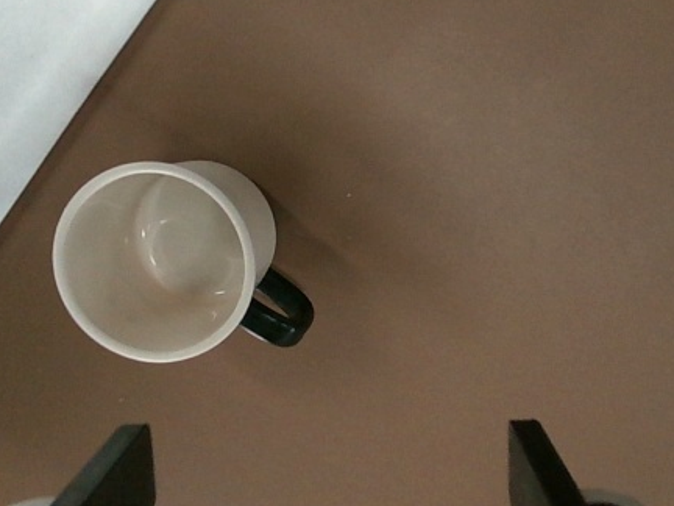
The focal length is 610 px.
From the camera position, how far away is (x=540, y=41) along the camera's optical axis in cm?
33.0

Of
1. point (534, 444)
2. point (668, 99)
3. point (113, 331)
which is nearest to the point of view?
point (534, 444)

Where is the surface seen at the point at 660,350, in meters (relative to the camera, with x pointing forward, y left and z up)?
(0.361, -0.198, -0.060)

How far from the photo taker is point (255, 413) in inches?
15.35

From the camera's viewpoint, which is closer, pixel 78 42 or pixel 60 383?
pixel 78 42

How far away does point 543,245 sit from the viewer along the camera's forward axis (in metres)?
0.354

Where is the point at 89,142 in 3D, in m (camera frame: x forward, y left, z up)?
(0.363, 0.147, 0.066)

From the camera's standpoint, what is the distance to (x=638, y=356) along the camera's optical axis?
36.3cm

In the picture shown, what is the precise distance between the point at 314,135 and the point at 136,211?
0.374 feet

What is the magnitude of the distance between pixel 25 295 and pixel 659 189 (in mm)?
389

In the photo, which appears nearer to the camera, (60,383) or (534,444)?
(534,444)

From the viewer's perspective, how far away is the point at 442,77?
339mm

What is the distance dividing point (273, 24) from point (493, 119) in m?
0.138

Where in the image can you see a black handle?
(278, 310)

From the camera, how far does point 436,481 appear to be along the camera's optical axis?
0.389 metres

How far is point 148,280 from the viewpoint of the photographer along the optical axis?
371mm

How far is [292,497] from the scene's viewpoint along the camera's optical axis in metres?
0.399

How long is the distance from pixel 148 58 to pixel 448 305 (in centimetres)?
22.9
